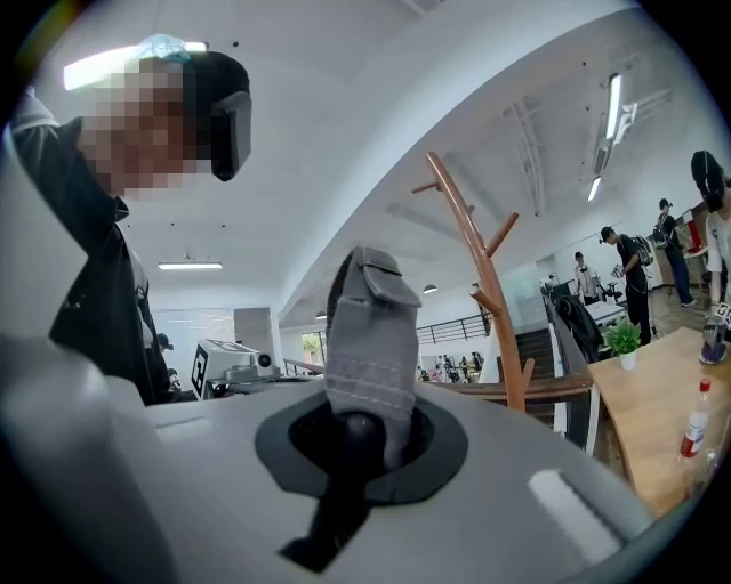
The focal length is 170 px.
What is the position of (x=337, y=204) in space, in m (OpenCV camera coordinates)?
(-0.267, -0.802, 1.493)

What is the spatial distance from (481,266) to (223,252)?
5.149m

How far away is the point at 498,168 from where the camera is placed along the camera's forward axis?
2.376m

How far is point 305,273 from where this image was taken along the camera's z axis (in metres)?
2.142

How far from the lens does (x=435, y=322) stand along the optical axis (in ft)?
25.348

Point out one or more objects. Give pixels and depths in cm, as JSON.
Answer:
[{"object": "coat rack", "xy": [488, 281], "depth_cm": 28.2}]

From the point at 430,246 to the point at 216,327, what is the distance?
6438mm

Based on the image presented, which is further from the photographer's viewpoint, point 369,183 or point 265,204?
point 265,204

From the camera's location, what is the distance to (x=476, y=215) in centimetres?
389.9

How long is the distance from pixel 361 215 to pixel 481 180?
10.558 ft

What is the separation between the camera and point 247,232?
3.248 m

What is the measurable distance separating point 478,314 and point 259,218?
26.369 feet

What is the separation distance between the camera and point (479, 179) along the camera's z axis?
2.714 m

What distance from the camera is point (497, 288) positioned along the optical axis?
0.888 feet

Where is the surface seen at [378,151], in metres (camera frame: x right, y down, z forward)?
(0.086, -0.972, 1.003)

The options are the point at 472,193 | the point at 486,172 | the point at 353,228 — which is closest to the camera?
the point at 353,228

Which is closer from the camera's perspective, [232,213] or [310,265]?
[310,265]

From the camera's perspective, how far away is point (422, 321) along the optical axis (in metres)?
8.237
